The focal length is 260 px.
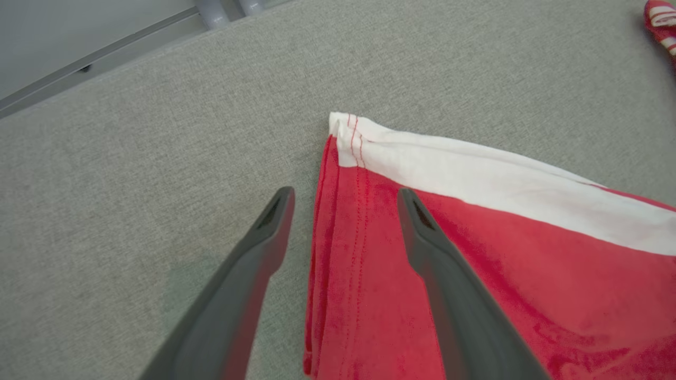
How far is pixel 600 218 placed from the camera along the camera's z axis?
162 millimetres

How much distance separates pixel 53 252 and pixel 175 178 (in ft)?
0.253

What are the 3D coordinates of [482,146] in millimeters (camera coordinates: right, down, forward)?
(98, -22, 175)

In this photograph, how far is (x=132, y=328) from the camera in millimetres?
133

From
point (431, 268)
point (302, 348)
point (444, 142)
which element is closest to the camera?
point (431, 268)

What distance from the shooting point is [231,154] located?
0.509 feet

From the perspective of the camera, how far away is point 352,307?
0.467 feet

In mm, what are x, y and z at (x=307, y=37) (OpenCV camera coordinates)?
(-22, -100, 180)

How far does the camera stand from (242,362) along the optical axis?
61 millimetres

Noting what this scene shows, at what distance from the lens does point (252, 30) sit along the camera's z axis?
176 mm

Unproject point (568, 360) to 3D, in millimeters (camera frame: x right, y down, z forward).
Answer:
(138, 110, 147)

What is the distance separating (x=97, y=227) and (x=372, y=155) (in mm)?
162

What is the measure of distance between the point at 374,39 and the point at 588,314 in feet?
0.745

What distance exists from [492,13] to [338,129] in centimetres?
16.9

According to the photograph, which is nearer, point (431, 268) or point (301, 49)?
point (431, 268)

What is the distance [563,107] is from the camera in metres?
0.196

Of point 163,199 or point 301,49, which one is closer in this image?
point 163,199

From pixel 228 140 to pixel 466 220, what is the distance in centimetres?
15.2

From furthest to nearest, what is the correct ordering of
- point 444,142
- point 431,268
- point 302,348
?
point 444,142 > point 302,348 > point 431,268

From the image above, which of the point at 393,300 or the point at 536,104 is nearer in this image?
the point at 393,300

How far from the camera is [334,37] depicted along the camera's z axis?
0.183 meters

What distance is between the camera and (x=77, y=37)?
368 mm
